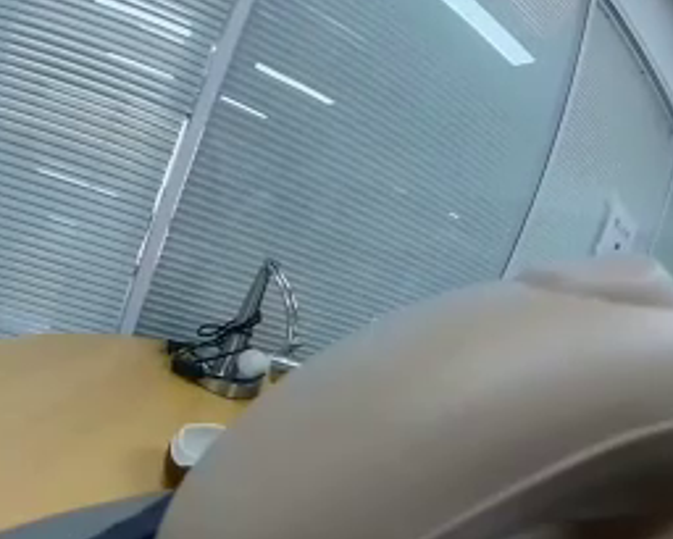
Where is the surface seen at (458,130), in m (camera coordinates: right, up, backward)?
(0.355, 0.394, -1.138)

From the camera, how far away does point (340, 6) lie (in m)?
0.891

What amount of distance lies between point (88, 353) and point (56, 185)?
384 mm

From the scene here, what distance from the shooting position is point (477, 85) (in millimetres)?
1139

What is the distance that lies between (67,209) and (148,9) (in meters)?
0.462

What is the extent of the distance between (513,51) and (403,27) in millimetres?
437

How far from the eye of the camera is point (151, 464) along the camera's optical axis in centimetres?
39.7

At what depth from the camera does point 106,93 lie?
694mm

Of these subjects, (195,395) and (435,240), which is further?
(435,240)

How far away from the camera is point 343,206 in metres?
1.011

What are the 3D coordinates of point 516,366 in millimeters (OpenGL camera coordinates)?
(31, -16, -67)

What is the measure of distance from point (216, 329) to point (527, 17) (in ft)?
4.464

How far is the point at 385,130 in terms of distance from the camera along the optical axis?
1.022m

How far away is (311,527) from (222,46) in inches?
36.19

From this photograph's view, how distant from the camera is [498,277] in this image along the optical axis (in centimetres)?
136.8

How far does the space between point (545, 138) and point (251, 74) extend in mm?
1031

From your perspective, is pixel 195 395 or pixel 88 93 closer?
pixel 195 395

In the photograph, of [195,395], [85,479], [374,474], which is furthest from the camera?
[195,395]

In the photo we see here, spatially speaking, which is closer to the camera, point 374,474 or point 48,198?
point 374,474

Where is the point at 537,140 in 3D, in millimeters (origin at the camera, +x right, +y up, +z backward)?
(683, 431, -1319)

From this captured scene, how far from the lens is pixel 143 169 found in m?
0.770

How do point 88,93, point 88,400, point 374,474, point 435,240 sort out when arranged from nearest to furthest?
point 374,474 → point 88,400 → point 88,93 → point 435,240

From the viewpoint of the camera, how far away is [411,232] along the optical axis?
3.716 ft
